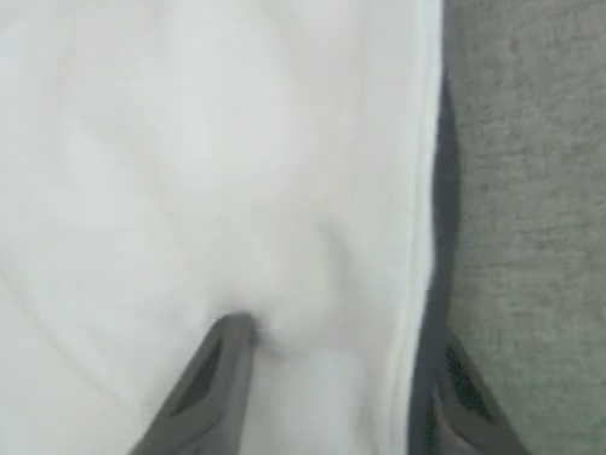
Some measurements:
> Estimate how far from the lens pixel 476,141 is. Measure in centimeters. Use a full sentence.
From where the picture was taken, pixel 476,141 is about 9.4cm away.
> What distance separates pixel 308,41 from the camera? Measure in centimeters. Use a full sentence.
The estimated depth of pixel 308,41 from the camera is 11.2cm.
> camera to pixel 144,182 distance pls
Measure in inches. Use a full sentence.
From the lens, pixel 144,182 is about 4.8in away.
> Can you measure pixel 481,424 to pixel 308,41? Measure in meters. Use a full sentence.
Measured point to point, pixel 481,424 and pixel 308,41 are 0.073m apart.
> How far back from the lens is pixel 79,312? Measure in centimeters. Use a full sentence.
The distance between the lens and pixel 79,312 is 12.5cm.
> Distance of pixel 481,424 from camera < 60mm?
No.
